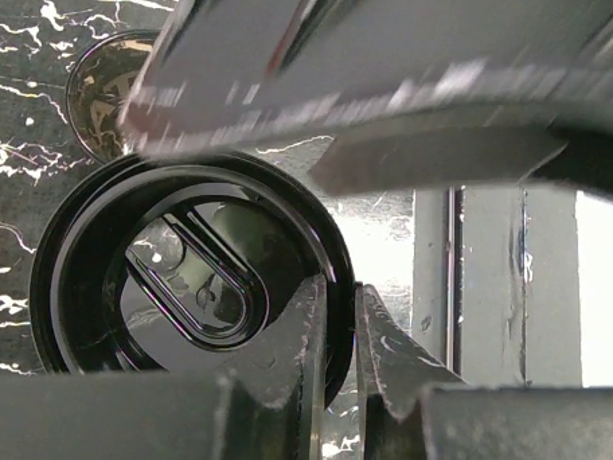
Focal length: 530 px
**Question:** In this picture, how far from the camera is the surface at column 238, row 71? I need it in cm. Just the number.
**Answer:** 8.9

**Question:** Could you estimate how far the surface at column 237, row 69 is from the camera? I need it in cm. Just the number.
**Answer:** 8.9

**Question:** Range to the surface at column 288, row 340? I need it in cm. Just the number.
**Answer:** 9.8

